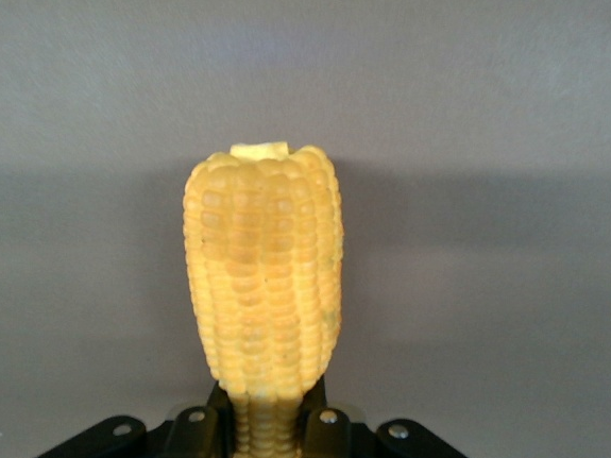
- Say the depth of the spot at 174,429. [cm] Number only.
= 11.1
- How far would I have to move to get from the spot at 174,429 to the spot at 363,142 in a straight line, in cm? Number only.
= 11.4
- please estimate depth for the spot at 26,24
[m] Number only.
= 0.145
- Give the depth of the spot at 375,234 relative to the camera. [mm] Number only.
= 163
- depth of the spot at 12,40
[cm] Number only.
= 14.6
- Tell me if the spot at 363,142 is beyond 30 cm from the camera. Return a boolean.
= False
